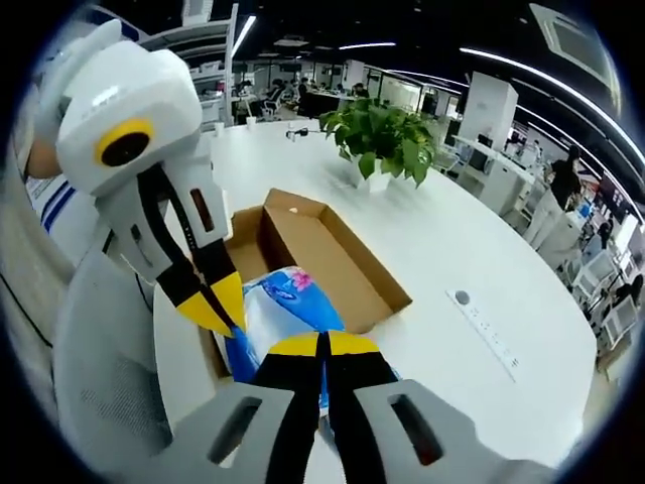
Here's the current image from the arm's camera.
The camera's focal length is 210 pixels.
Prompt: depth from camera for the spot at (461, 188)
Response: 837 millimeters

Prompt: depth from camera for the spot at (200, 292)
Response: 113 millimeters

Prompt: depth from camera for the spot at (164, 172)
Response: 93 millimeters

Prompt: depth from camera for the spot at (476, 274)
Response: 436 millimeters

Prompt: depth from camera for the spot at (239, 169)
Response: 745 millimeters

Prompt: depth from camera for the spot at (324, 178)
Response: 722 millimeters

